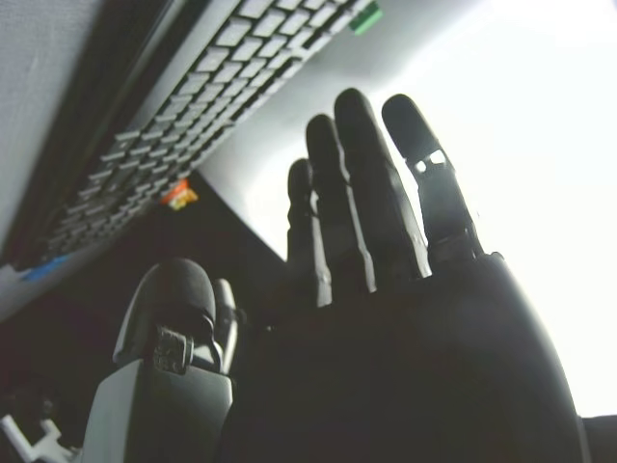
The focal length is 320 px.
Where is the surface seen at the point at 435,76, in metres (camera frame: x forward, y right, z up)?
(0.394, 0.131, 0.211)

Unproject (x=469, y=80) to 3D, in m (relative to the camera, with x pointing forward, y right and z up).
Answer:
(0.390, 0.173, 0.204)

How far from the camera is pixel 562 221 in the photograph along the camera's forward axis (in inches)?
18.41

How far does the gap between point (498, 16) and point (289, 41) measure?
29.5 cm

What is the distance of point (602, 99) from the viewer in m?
0.37

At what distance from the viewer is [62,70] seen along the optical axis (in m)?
0.13

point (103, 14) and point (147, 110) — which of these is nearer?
point (103, 14)

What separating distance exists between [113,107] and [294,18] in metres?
0.10

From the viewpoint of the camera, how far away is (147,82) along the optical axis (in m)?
0.14

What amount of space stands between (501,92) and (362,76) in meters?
0.17

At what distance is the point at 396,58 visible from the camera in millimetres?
380

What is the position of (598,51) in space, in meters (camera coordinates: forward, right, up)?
(0.340, 0.296, 0.215)

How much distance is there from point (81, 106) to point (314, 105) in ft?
1.03

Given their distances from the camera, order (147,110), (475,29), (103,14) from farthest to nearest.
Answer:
(475,29), (147,110), (103,14)

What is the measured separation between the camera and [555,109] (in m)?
0.39

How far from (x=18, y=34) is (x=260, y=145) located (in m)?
0.38

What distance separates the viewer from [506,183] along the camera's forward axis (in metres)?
0.46

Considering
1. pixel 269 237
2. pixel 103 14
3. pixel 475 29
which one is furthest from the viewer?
pixel 269 237

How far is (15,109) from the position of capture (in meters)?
0.13

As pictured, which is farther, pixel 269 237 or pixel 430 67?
pixel 269 237

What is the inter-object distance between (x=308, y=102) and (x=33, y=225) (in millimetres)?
323

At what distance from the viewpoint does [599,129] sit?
0.39m

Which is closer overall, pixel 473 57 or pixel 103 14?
pixel 103 14
